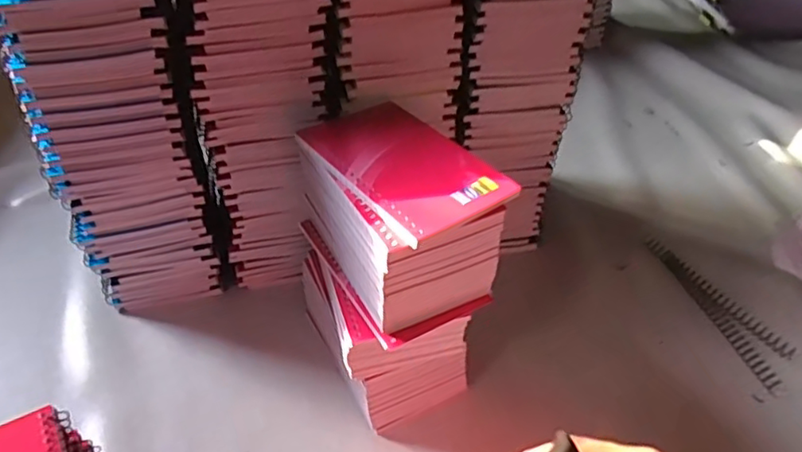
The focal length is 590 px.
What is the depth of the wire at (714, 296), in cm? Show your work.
Edge pixels: (645, 241), (792, 357)
Physical size: about 17.0 cm
Size in the image = sqrt((792 - 645)^2 + (357 - 241)^2) = 187 px
Depth = focal length * physical size / size in the image = 590 * 17.0 / 187 = 53.6 cm
